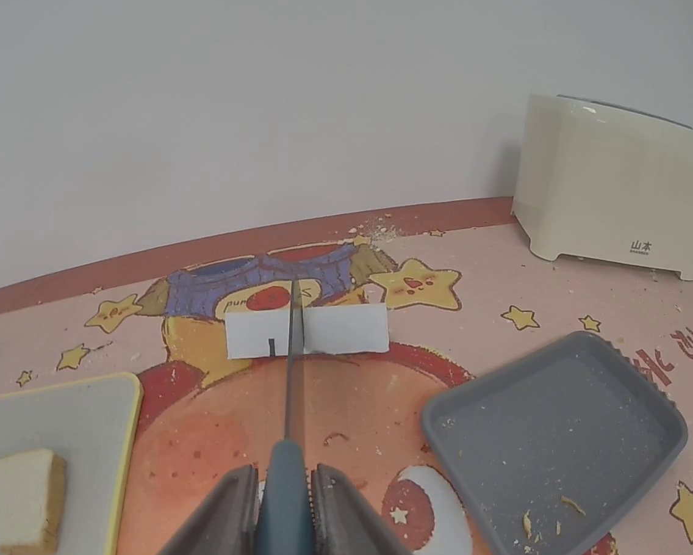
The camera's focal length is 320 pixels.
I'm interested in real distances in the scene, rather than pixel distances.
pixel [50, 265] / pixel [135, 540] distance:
48 centimetres.
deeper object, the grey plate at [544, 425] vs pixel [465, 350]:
Pixel [465, 350].
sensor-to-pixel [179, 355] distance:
22 centimetres.
